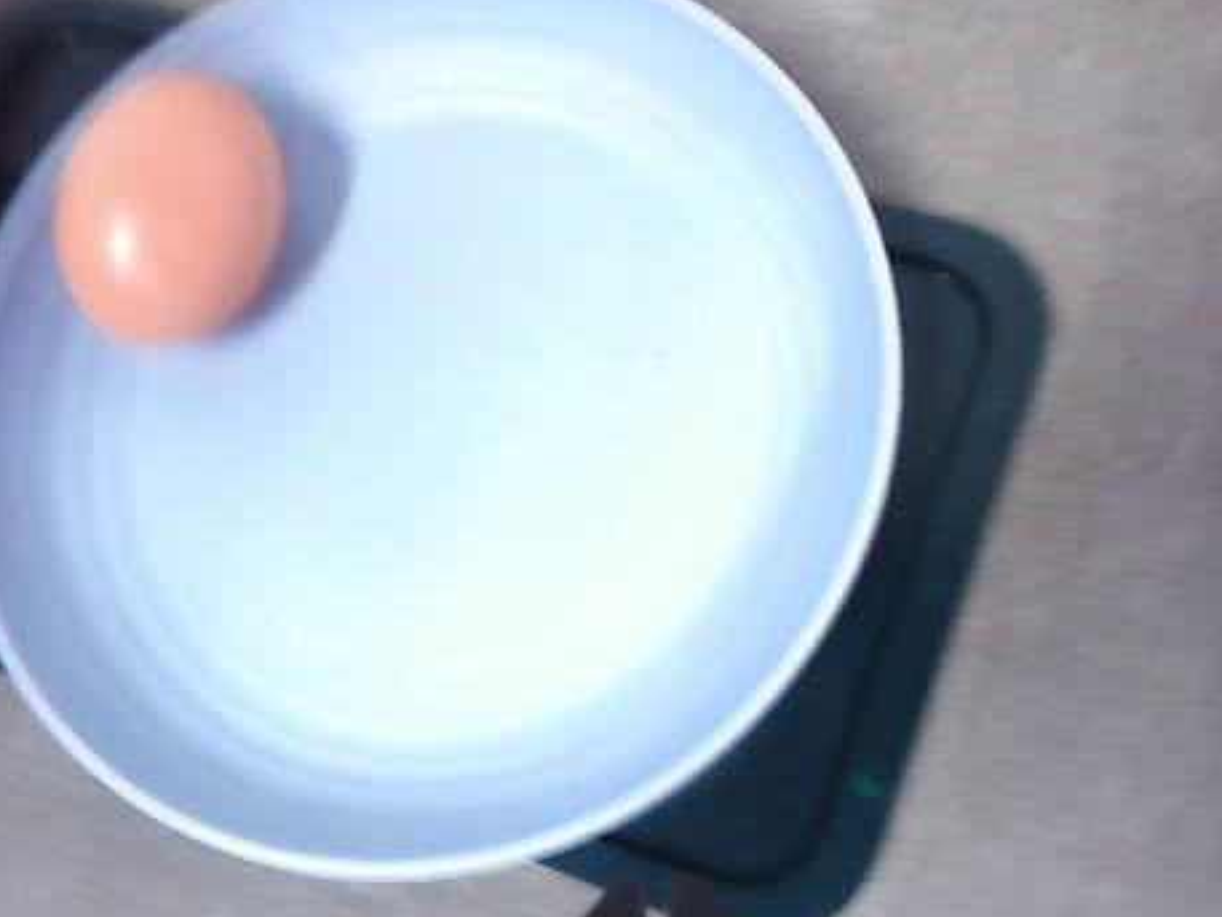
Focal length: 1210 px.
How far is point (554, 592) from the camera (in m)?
0.260
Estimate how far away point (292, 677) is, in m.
0.262
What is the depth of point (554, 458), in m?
0.265
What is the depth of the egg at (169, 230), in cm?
24.2
